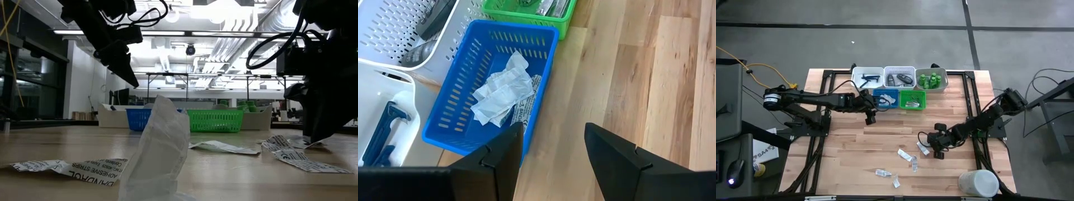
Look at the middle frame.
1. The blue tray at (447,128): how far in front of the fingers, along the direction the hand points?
Approximately 9 cm.
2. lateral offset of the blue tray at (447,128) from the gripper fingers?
Something like 12 cm left.
